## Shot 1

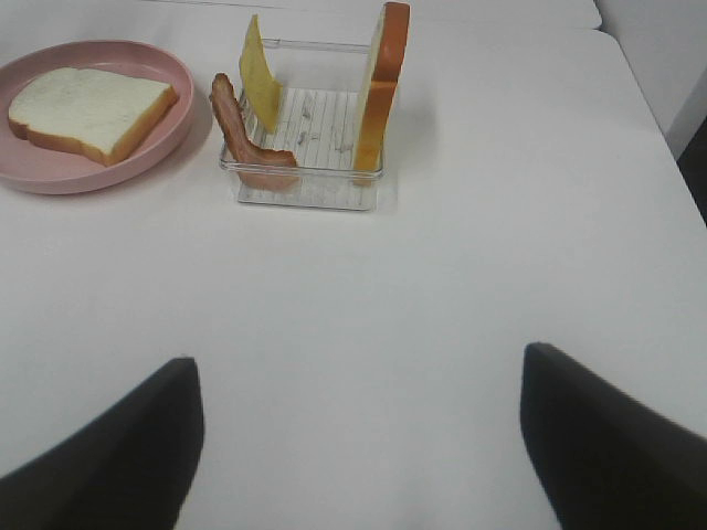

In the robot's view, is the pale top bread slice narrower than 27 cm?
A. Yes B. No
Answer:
A
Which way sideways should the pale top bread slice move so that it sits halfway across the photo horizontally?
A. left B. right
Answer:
B
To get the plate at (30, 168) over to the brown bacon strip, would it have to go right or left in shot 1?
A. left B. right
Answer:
B
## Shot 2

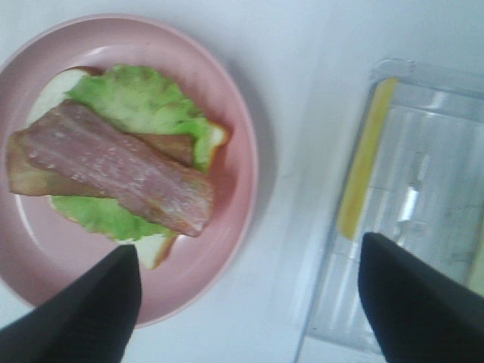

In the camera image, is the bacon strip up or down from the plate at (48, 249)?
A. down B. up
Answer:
B
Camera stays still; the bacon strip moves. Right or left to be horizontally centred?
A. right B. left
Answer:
A
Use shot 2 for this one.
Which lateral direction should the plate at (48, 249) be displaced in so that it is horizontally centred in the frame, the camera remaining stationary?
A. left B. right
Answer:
B
